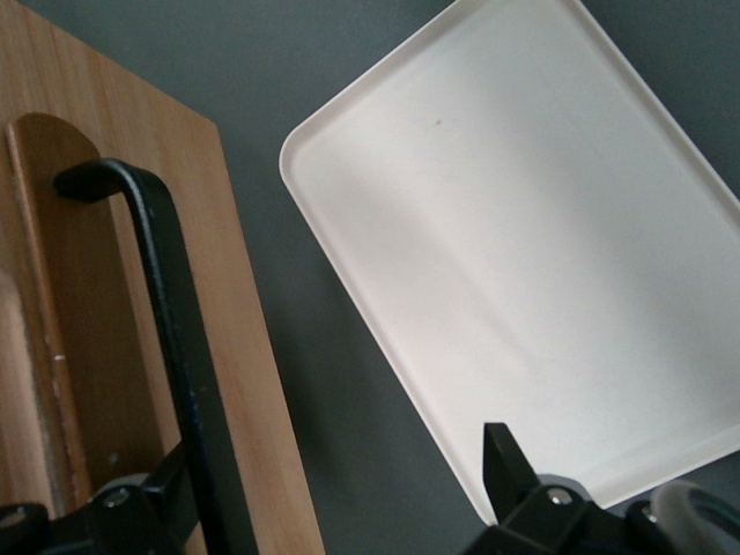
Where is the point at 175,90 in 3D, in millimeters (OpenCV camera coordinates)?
(-199, -186, 439)

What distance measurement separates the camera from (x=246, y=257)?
0.810ft

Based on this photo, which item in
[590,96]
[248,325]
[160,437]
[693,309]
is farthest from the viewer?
[590,96]

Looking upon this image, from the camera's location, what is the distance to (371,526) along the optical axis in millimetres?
377

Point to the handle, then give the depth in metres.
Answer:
(175, 325), 0.120 metres

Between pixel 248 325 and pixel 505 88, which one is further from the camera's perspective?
pixel 505 88

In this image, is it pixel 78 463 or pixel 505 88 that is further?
pixel 505 88

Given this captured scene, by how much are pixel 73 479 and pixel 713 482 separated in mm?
381

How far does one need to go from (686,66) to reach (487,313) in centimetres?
22.8

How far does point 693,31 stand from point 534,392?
285 millimetres

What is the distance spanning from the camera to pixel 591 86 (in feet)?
1.09

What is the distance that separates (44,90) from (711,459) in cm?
42.7

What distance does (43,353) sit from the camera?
0.409ft

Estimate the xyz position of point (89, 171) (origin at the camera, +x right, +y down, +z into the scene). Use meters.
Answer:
(-0.088, -0.033, 0.136)

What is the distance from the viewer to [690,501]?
99mm

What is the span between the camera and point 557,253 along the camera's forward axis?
338mm

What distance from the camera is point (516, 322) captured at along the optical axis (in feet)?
1.13

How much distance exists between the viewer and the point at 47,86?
0.511 feet
